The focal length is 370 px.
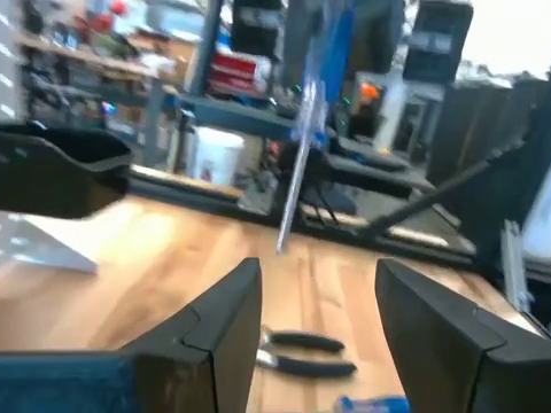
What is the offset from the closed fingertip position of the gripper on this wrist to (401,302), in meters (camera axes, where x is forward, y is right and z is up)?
(-0.023, 0.016, -0.002)

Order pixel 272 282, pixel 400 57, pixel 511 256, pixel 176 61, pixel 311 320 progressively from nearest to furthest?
pixel 400 57 → pixel 311 320 → pixel 272 282 → pixel 511 256 → pixel 176 61

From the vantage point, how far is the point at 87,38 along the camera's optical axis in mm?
2786

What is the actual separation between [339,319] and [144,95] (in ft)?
9.49

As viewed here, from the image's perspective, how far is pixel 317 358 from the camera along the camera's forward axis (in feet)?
1.09

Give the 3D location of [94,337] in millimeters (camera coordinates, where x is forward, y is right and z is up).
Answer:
(299, -144, -105)

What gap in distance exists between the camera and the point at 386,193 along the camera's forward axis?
1091 mm

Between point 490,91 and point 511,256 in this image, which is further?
point 490,91

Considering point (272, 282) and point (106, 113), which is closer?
point (272, 282)

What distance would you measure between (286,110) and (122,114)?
7.643ft

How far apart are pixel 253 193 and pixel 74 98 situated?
2.73 m

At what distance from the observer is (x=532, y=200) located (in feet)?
1.94

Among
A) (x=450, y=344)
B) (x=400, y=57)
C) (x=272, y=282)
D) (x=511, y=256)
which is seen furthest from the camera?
(x=511, y=256)

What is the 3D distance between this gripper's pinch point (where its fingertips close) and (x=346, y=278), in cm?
41.9

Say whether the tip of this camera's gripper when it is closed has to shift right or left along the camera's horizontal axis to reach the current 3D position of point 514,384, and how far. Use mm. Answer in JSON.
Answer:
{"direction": "right", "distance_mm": 20}

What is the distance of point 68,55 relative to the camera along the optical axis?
266.9 cm

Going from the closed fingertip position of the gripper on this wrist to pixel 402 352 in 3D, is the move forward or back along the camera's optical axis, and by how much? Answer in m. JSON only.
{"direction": "back", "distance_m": 0.023}

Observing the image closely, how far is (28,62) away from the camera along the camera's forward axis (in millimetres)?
2741

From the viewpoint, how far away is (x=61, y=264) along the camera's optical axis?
380 millimetres

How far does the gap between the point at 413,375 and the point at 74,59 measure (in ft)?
10.60

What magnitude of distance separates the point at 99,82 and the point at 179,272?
2.98 m

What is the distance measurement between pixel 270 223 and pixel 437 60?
1.322ft

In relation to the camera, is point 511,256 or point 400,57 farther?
point 511,256

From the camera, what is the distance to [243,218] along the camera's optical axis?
631 millimetres

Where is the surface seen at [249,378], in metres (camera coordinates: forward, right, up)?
(0.087, -0.006, -0.040)

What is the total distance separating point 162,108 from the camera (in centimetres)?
286.3

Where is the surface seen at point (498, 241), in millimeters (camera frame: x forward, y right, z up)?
(614, 378, -59)
